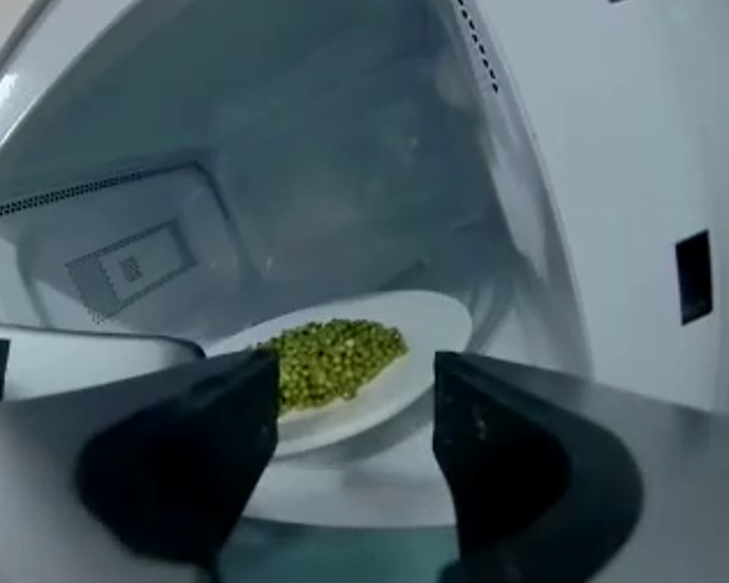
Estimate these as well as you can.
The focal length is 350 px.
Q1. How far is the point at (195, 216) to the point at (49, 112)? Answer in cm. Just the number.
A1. 26.6

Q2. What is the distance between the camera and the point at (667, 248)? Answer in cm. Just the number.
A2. 6.8

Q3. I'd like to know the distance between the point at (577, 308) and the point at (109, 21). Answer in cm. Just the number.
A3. 15.2

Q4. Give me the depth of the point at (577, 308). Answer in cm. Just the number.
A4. 8.3

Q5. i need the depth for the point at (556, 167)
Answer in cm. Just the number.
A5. 6.5

